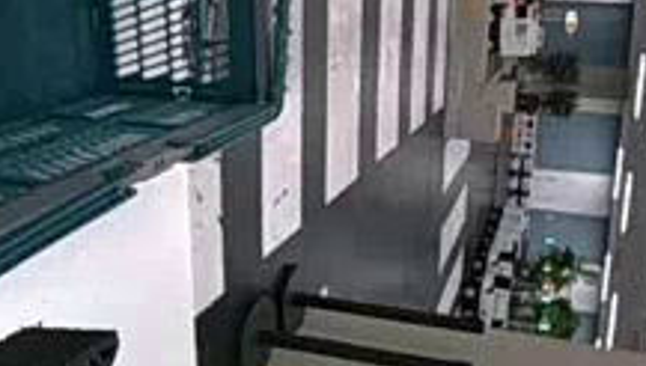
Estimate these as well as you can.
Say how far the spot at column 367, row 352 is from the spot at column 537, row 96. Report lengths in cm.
1069
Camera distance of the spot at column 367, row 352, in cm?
249
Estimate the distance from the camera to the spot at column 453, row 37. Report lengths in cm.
647
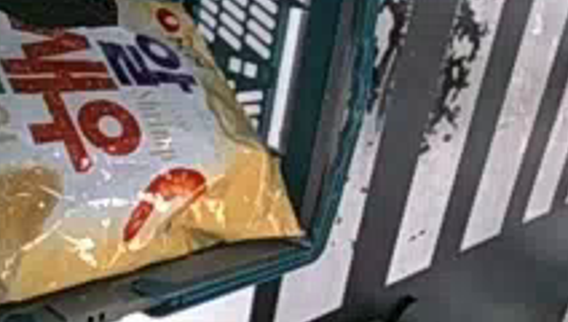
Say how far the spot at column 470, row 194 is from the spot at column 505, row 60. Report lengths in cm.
69
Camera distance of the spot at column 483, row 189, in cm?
302
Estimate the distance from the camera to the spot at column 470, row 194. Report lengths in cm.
292
